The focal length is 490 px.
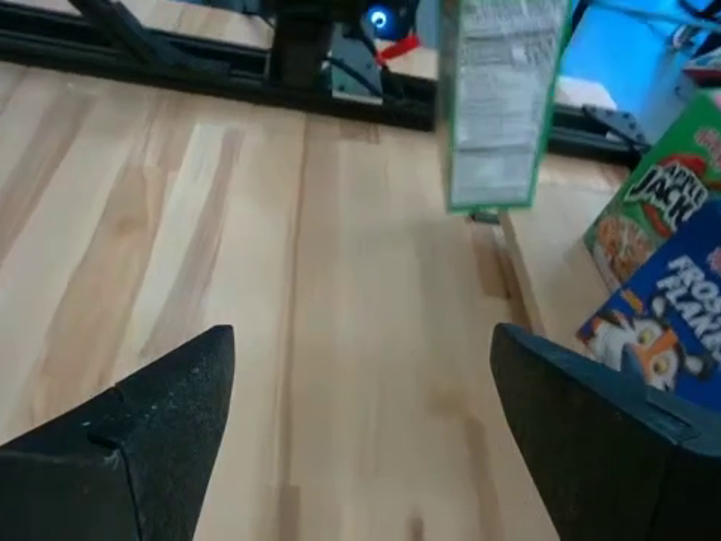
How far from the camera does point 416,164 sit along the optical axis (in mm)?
460

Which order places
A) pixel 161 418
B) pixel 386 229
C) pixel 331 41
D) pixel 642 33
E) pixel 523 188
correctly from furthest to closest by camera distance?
pixel 642 33 > pixel 331 41 > pixel 386 229 > pixel 523 188 > pixel 161 418

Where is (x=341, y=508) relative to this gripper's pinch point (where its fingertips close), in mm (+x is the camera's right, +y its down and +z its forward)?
(-13, 105, 141)

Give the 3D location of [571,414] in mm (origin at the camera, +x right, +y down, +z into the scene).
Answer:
(34, 23, 80)

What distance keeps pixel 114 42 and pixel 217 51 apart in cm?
9.8

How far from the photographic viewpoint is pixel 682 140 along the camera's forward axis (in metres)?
0.288

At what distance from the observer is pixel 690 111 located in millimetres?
285

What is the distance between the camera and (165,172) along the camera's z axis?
1.242 ft

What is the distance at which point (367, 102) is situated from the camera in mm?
475

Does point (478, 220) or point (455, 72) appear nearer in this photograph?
point (455, 72)

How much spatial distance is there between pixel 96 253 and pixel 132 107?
173mm

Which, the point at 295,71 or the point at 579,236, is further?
the point at 295,71

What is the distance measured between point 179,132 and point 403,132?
0.214m

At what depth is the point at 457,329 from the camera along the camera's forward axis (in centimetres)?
34.4

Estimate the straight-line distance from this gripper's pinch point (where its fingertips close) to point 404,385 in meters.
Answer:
0.205

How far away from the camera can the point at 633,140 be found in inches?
20.87

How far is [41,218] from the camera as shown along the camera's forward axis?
32.1cm

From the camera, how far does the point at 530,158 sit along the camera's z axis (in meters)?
0.237

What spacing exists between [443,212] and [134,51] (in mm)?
309

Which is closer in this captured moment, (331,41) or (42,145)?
(42,145)

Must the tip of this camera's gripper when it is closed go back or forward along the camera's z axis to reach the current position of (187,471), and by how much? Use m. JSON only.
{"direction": "back", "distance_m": 0.032}

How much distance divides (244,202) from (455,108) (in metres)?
0.206

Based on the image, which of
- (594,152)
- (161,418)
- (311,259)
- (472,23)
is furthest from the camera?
(594,152)

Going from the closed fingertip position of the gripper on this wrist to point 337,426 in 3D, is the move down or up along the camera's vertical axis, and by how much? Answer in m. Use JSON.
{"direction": "down", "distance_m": 0.071}

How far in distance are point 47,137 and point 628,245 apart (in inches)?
17.08

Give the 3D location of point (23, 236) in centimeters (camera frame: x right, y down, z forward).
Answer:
(-22.4, -2.2, 30.8)

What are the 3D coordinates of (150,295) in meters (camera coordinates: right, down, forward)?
(-0.134, 0.016, 0.304)
